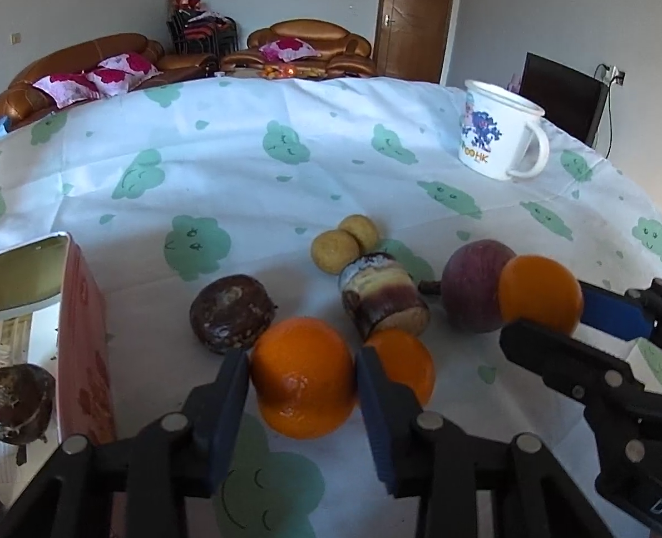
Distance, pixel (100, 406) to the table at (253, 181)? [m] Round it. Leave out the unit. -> 0.21
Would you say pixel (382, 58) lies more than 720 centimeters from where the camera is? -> nope
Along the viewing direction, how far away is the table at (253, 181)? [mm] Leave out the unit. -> 273
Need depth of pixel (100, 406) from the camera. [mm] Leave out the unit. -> 107
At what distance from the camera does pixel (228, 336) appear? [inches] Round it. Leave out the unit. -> 6
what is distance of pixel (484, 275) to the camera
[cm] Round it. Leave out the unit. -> 15
